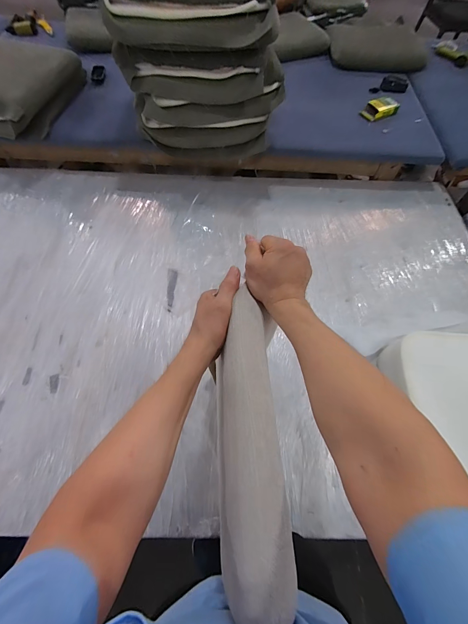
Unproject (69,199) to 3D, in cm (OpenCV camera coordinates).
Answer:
(-62.2, -42.4, 109.1)

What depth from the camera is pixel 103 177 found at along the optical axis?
3.803 ft

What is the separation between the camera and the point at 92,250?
995 mm

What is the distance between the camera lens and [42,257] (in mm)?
969

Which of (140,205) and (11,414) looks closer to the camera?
(11,414)

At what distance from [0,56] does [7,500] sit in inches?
52.63

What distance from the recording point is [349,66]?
133.6 centimetres

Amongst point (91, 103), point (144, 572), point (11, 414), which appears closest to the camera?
point (11, 414)

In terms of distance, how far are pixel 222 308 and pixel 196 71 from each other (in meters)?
0.798

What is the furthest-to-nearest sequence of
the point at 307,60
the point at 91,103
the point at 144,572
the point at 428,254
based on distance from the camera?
the point at 307,60
the point at 91,103
the point at 428,254
the point at 144,572

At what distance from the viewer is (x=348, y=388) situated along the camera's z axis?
298 millimetres

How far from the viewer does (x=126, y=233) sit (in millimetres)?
1039

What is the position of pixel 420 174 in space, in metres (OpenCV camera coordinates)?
(1.421, -1.052, 2.205)

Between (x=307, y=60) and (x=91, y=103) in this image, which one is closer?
(x=91, y=103)

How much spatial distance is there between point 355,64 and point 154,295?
141.1cm

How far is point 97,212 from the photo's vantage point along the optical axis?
3.530ft

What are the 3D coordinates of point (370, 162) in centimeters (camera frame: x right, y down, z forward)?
(53.2, -58.1, 112.2)

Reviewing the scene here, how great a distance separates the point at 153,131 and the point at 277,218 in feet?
1.683

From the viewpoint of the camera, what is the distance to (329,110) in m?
1.171

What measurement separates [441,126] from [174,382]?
1468 millimetres

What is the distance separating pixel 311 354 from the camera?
338 mm

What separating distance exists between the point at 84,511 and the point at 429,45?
2073 millimetres

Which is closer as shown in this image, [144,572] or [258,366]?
[258,366]
